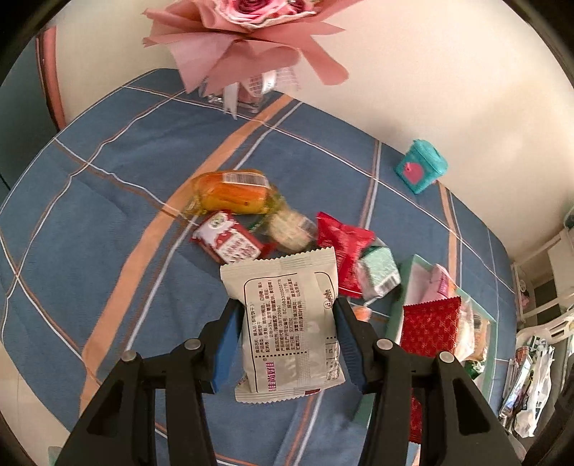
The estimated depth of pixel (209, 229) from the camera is 21 cm.
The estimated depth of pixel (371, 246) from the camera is 26 cm.
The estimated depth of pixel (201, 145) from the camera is 29 cm.
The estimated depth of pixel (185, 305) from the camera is 20 cm.
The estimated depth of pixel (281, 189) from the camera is 29 cm.
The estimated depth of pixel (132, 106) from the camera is 30 cm.
